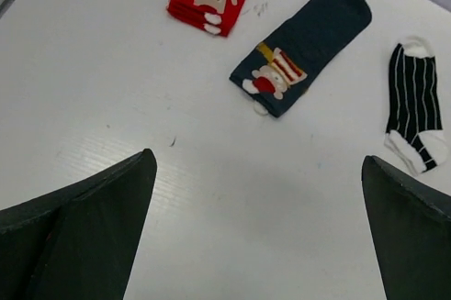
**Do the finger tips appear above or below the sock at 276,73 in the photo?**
The finger tips appear below the sock at 276,73 in the photo.

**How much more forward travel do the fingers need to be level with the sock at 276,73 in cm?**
It's 24.9cm.

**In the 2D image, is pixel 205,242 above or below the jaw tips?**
Pixel 205,242 appears below the jaw tips in the 2D image.

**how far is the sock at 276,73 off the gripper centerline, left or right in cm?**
For the sock at 276,73: 0.8cm to the right.

